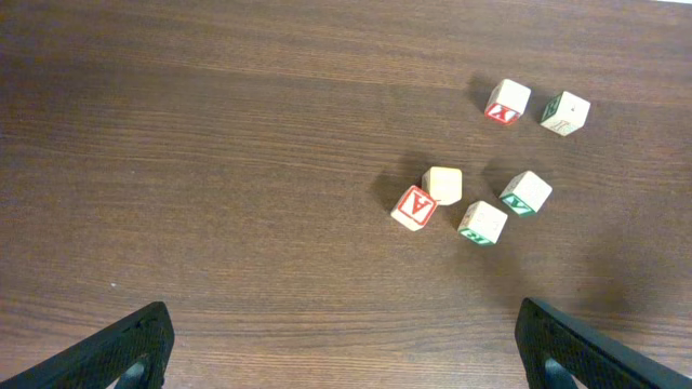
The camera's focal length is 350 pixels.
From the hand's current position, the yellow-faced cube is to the right.
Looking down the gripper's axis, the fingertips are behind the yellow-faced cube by 235 mm.
